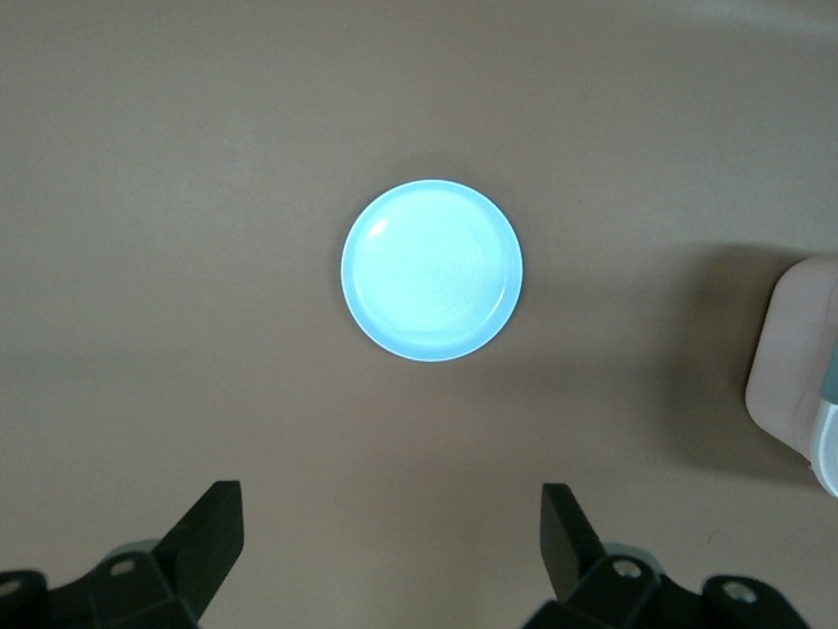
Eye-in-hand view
Prompt: i need the depth for the light blue plate located at [432, 267]
Report lengths in millimeters.
Response: 531 millimeters

Prompt: Not the length, the width: how wide is the light blue plate located at [432, 267], in millimeters?
Response: 185 millimeters

